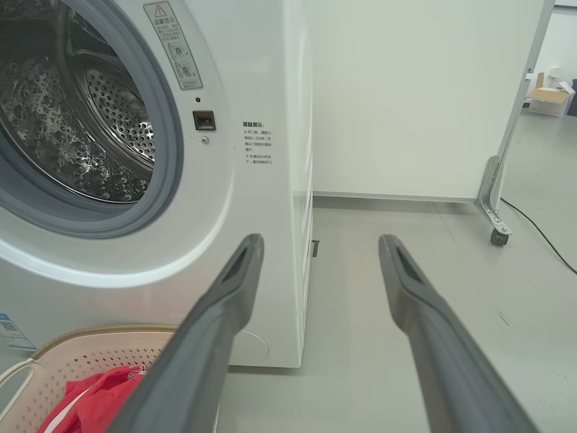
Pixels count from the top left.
From the viewpoint of this shot, is the spot at (526,160) under 360 centimetres away? Yes.
Pick the farther one: the spot at (431,316) or the basket at (87,361). The basket at (87,361).
distance camera the spot at (309,334)
Measure in cm. Roughly is fine. Don't use digits. Sixty centimetres.
